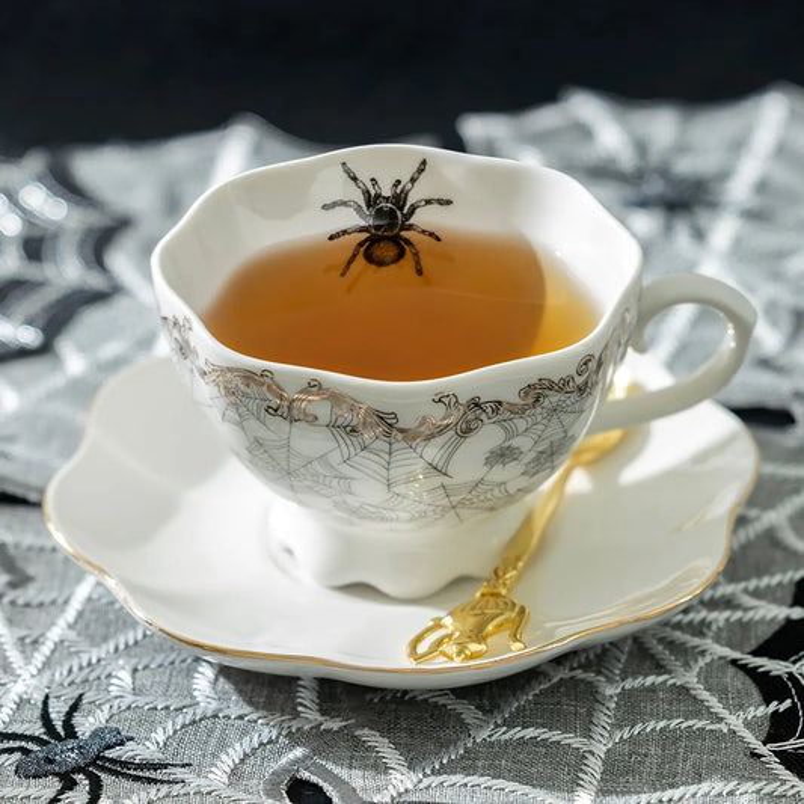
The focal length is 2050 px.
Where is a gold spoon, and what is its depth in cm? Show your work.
Pixel: (507, 572)
Edge pixels: (420, 662), (634, 385)
Size in pixels = sqrt((634 - 420)^2 + (662 - 385)^2) = 350 px
True size: about 7.2 cm
Depth = focal length * true size / size in pixels = 2050 * 7.2 / 350 = 42.2 cm
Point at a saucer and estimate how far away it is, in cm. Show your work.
Pixel: (358, 632)
Edge pixels: (50, 530), (726, 548)
Size in pixels = sqrt((726 - 50)^2 + (548 - 530)^2) = 676 px
True size: about 14.6 cm
Depth = focal length * true size / size in pixels = 2050 * 14.6 / 676 = 44.3 cm
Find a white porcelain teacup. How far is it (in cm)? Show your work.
Pixel: (420, 435)
Edge pixels: (193, 394), (750, 335)
Size in pixels = sqrt((750 - 193)^2 + (394 - 335)^2) = 560 px
True size: about 11.4 cm
Depth = focal length * true size / size in pixels = 2050 * 11.4 / 560 = 41.7 cm
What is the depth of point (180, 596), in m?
0.429
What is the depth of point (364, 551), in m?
0.430
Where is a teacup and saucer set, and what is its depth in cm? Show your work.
Pixel: (408, 459)
Edge pixels: (52, 483), (739, 423)
Size in pixels = sqrt((739 - 52)^2 + (483 - 423)^2) = 690 px
True size: about 14.6 cm
Depth = focal length * true size / size in pixels = 2050 * 14.6 / 690 = 43.4 cm
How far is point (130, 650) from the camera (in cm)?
43.1
